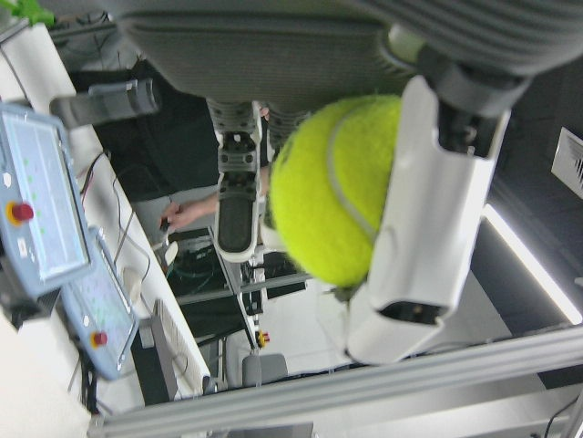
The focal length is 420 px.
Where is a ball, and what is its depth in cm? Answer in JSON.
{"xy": [331, 172], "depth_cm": 9.1}
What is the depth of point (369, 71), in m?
0.089
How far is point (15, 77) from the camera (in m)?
0.746
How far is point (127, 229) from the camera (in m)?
1.057
